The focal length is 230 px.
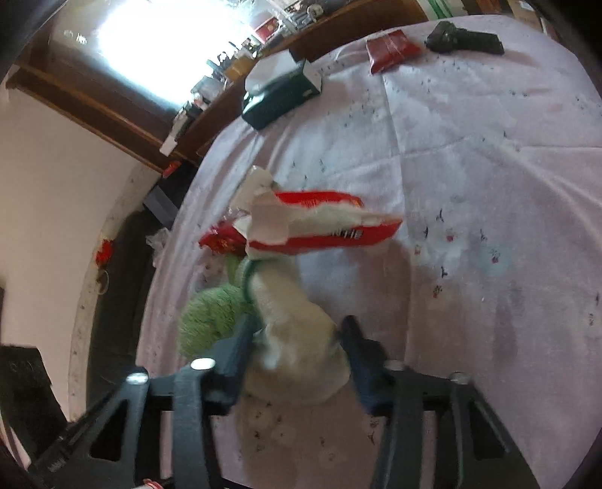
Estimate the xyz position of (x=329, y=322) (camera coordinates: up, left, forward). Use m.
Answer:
(-0.032, -0.017, 0.112)

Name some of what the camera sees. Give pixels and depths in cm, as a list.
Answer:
- white wad [297, 339]: 10.2 cm
- torn red-and-white packet [324, 230]: 10.6 cm

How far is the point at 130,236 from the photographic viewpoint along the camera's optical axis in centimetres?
105.6

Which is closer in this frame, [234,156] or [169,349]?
[169,349]

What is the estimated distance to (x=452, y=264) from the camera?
0.342ft

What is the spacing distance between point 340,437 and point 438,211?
0.147m

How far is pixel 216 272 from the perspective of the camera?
0.869ft

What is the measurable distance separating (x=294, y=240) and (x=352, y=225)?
0.029m

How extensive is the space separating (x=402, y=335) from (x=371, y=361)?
0.044m

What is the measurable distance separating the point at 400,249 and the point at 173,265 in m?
0.392

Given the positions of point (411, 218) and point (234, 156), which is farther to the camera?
point (234, 156)

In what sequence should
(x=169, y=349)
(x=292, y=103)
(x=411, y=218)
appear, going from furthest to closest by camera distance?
(x=292, y=103)
(x=169, y=349)
(x=411, y=218)

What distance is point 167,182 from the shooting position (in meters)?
1.001

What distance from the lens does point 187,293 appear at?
29.2 centimetres

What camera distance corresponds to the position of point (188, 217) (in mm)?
445

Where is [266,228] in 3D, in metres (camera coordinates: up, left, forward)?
(0.014, 0.014, 0.108)

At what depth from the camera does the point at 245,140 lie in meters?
0.403

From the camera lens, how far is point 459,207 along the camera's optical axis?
4.35 inches
